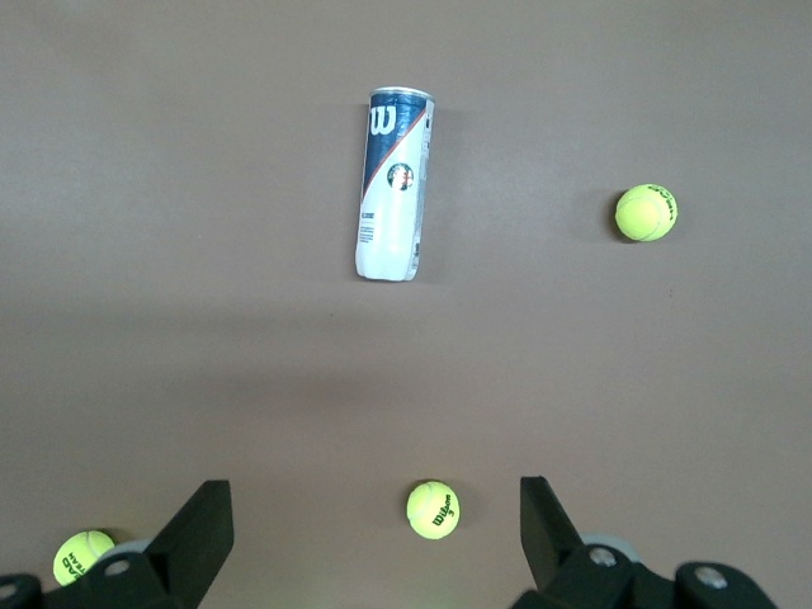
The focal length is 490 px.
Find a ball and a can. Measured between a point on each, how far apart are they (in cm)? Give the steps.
Ball: at (647, 208), depth ≈ 56.7 cm
Can: at (401, 113), depth ≈ 52.7 cm
Offset in the image plane ≈ 30.0 cm
Depth offset = 56.7 - 52.7 = 4.0 cm
Distance = √(offset in the image plane² + depth offset²) = √(30.0² + 4.0²) = 30.3 cm
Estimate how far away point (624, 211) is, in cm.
58.4
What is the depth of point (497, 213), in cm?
61.7
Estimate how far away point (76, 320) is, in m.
0.63
